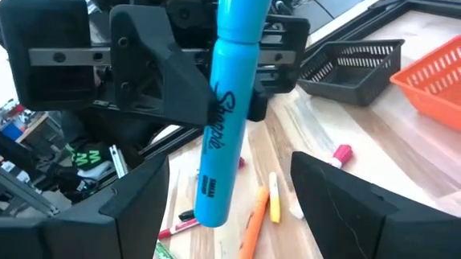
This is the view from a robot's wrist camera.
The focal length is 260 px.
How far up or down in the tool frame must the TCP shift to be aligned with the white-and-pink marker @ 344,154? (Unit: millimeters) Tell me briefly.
Go 114 mm down.
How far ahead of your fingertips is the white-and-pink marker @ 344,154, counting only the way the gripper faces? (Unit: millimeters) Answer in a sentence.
The forward offset of the white-and-pink marker @ 344,154 from the gripper's fingertips along the gripper's pointing direction is 212 mm.
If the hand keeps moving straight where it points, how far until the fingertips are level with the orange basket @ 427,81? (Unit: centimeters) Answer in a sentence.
The forward offset of the orange basket @ 427,81 from the gripper's fingertips along the gripper's pointing direction is 23.4 cm.
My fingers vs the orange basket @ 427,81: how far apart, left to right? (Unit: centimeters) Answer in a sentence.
The side-to-side move that centers the gripper on the orange basket @ 427,81 is 27.7 cm right.
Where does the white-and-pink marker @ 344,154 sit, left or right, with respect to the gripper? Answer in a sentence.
From the hand's current position, the white-and-pink marker @ 344,154 is to the right.
